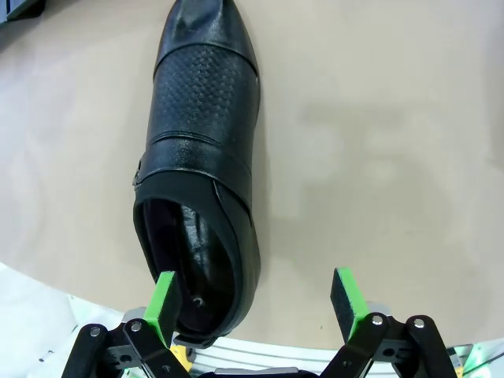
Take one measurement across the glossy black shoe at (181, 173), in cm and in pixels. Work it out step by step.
Physical size ~ 7.5 cm
Edges: (137, 173), (250, 173)
Size in pixels = 250 - 137 = 113 px
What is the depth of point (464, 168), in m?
0.193
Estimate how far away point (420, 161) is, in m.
0.202
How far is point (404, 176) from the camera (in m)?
0.208
